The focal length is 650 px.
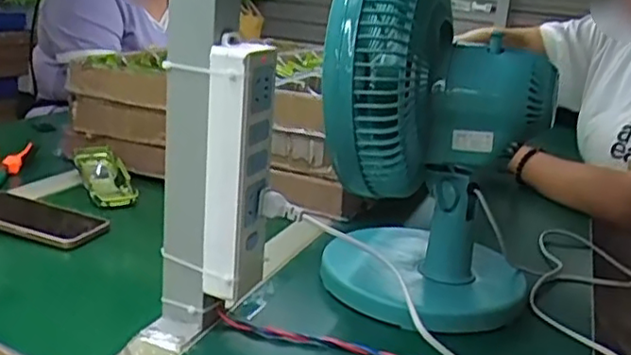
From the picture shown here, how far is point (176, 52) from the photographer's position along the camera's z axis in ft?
1.59

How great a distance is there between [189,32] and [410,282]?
31.0 centimetres

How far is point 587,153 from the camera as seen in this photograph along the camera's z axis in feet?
4.18

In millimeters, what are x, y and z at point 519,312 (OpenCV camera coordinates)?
(187, 125, 601)

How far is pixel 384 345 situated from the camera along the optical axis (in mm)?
581

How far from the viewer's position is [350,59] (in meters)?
0.53

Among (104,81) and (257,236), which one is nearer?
(257,236)

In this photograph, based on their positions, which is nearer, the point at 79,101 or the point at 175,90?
the point at 175,90

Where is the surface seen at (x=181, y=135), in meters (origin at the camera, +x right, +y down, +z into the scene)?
(-0.102, -0.032, 0.501)

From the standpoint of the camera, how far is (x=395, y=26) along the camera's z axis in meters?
0.54

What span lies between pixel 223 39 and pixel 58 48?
114.2cm

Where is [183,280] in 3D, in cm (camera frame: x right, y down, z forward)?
(-10.8, 8.5, 53.5)

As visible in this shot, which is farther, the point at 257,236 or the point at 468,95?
the point at 468,95

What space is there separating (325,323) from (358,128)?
191 mm

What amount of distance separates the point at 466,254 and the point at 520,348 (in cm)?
10.6

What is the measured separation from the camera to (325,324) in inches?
24.12

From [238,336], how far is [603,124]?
0.91 m

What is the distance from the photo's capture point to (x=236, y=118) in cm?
47.1

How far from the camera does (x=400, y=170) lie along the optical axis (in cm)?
57.2

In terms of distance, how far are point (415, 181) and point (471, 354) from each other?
170 millimetres

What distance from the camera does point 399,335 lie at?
57.7 centimetres

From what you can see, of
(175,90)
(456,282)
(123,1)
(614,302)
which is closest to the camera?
(175,90)

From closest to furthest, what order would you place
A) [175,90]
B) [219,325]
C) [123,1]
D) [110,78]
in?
[175,90]
[219,325]
[110,78]
[123,1]
